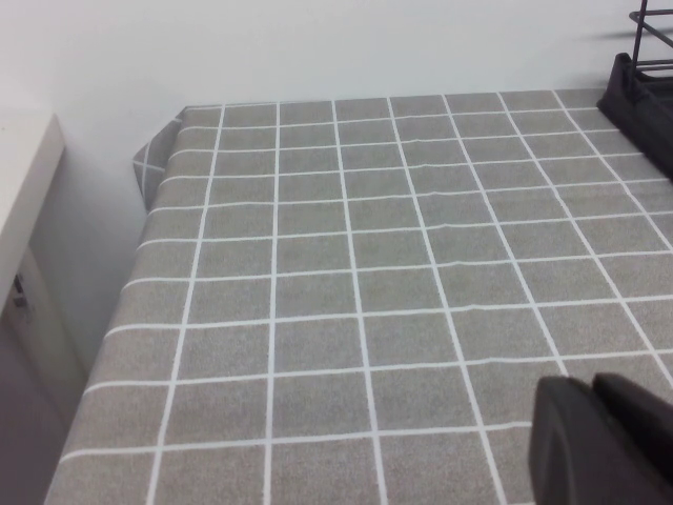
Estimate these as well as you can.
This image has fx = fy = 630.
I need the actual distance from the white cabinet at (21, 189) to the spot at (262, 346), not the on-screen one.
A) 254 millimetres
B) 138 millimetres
A)
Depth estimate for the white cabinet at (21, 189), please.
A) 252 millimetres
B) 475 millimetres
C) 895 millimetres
B)
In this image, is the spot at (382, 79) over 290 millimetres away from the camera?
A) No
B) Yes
B)
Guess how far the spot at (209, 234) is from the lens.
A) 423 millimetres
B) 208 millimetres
A)
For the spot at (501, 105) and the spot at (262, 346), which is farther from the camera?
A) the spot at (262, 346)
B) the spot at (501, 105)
B)
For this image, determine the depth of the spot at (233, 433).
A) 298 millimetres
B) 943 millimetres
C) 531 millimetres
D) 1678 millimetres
A)
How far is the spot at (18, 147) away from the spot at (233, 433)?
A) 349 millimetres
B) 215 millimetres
A)
